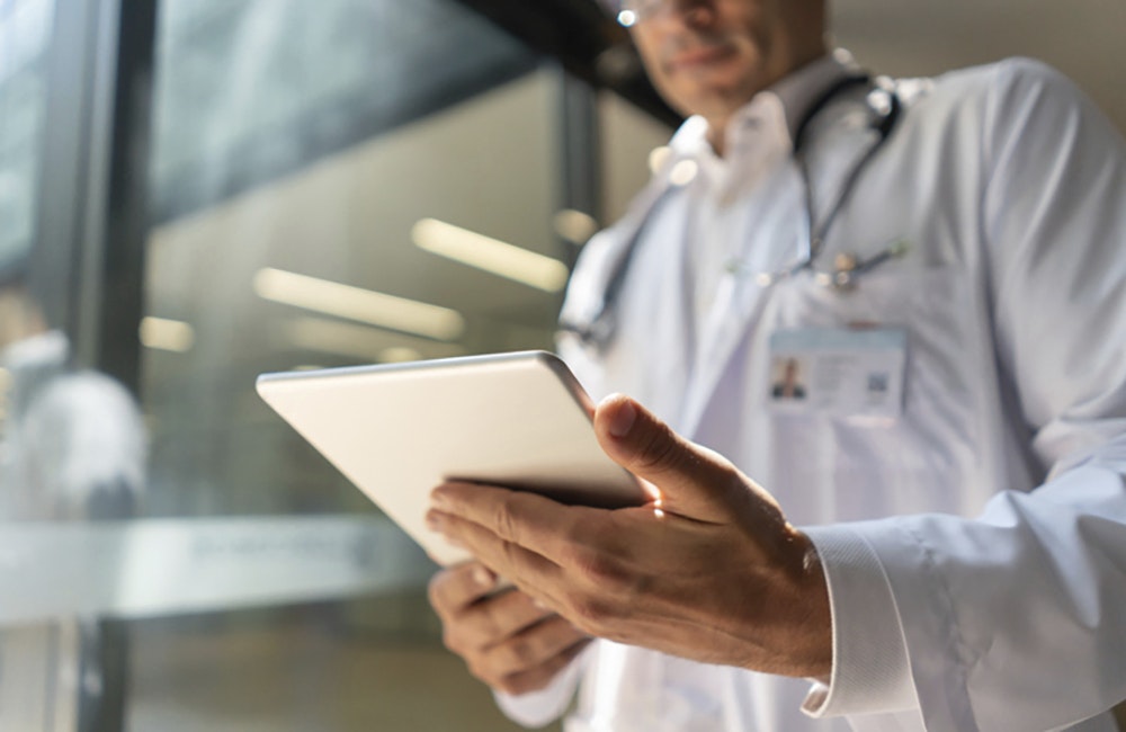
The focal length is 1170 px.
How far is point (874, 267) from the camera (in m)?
0.772
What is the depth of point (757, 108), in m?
0.890
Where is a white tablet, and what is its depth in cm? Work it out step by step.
Position in the image: (454, 433)
Edges: (258, 392), (643, 490)
Size in pixels = sqrt((643 - 258)**2 + (490 - 392)**2) = 397 px
True size ~ 19.4 cm
Depth = focal length * true size / size in pixels = 1170 * 19.4 / 397 = 57.2 cm
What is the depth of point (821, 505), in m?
0.755
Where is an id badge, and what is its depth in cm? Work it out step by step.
Position in the image: (838, 372)
Edges: (770, 371), (903, 372)
Size in pixels = sqrt((903 - 770)**2 + (372 - 371)**2) = 133 px
True size ~ 8.6 cm
Depth = focal length * true size / size in pixels = 1170 * 8.6 / 133 = 75.7 cm
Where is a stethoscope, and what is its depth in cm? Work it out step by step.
Position in the image: (819, 230)
Edges: (582, 341), (900, 112)
Size in pixels = sqrt((900 - 582)**2 + (341 - 112)**2) = 392 px
True size ~ 27.6 cm
Depth = focal length * true size / size in pixels = 1170 * 27.6 / 392 = 82.4 cm
